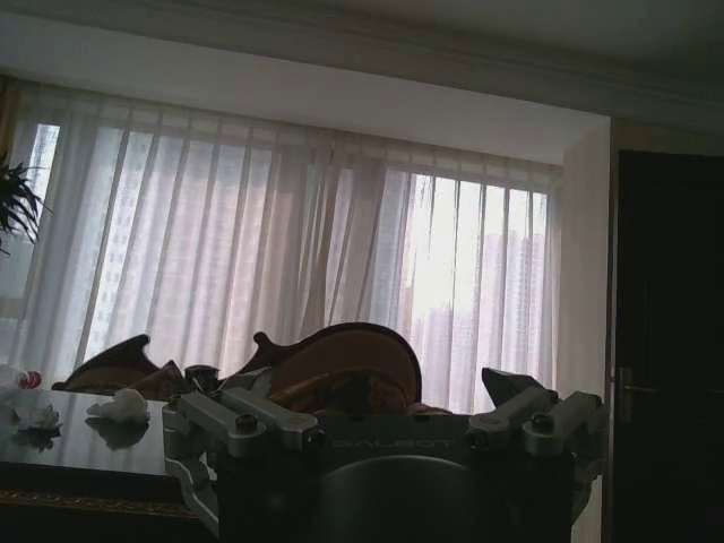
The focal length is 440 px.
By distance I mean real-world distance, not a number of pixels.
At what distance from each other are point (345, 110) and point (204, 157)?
98.7 centimetres

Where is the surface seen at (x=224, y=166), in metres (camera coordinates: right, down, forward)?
(-0.850, -0.686, 2.812)

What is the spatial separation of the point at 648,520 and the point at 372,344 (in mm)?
1339

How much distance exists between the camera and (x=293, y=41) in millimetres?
2028

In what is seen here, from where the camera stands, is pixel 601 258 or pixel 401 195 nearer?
pixel 601 258

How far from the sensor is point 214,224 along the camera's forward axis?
275.8 cm

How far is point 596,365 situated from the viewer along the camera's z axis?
2047 millimetres

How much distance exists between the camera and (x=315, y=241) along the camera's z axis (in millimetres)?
2822

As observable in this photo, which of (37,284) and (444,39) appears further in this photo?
(37,284)

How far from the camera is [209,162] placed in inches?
110.43

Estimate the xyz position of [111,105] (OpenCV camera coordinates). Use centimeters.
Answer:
(-156.1, -107.0, 277.4)

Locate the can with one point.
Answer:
(201, 378)

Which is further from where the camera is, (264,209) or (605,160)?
(264,209)

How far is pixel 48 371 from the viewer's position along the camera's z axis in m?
2.510

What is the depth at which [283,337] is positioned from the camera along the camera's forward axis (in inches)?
106.85

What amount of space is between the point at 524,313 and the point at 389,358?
1.263 metres

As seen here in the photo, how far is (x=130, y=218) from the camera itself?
8.856ft

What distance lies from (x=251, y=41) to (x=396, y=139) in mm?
1224
